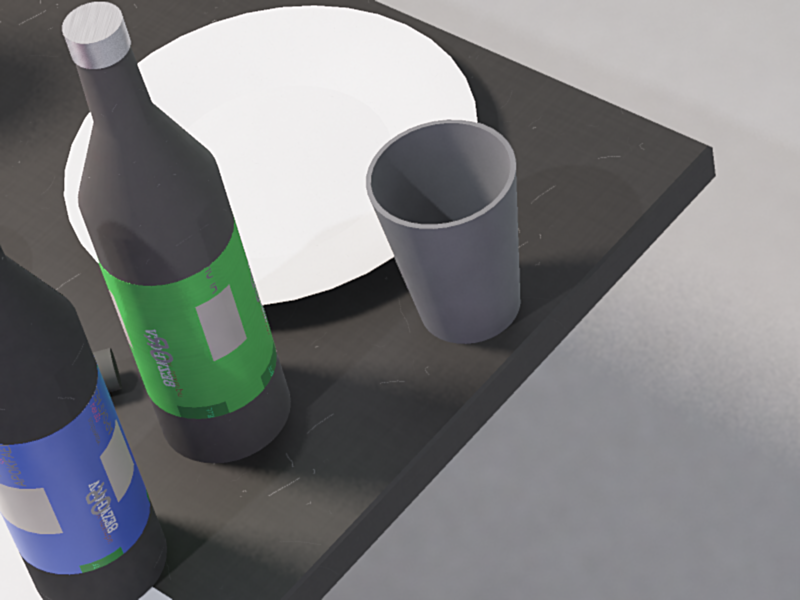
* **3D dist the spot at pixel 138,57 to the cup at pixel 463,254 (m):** 0.4
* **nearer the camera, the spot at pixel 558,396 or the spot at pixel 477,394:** spot at pixel 477,394
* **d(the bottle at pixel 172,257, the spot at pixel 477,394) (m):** 0.2
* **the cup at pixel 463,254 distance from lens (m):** 1.4
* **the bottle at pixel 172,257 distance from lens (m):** 1.4
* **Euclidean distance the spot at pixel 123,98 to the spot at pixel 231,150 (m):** 0.3
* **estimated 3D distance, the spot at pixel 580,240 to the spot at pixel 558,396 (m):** 1.1
